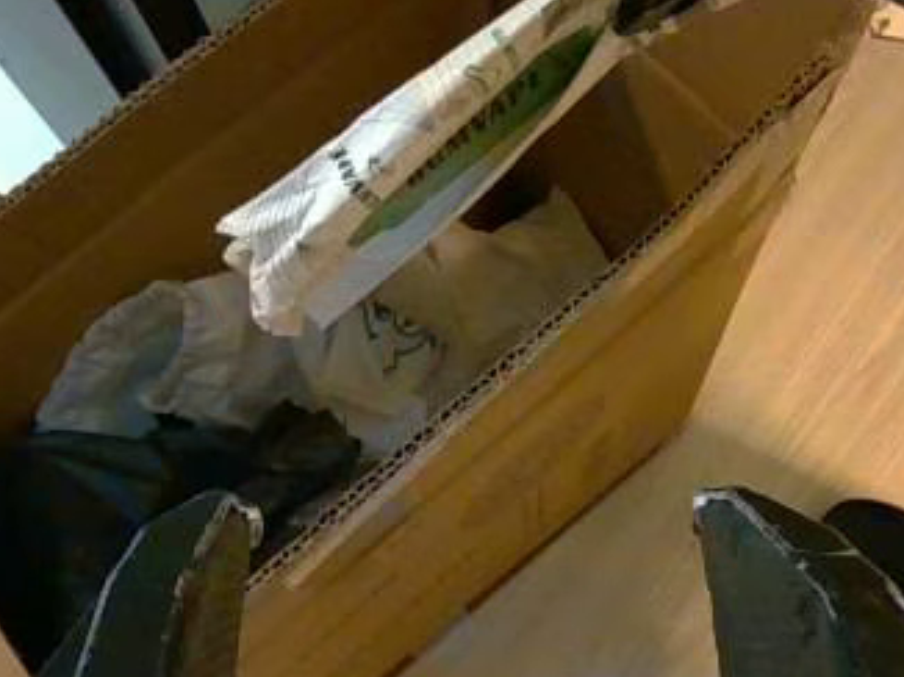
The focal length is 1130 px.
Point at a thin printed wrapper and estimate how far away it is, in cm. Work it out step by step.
Location: (336, 226)
Edge pixels: (251, 289), (609, 24)
Size in pixels = √((609 − 251)² + (289 − 24)²) = 445 px
Physical size ≈ 10.4 cm
Depth = focal length × physical size ÷ size in pixels = 1130 × 10.4 ÷ 445 = 26.4 cm
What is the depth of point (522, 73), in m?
0.251
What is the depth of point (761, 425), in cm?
69.1
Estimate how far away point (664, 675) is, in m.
0.654
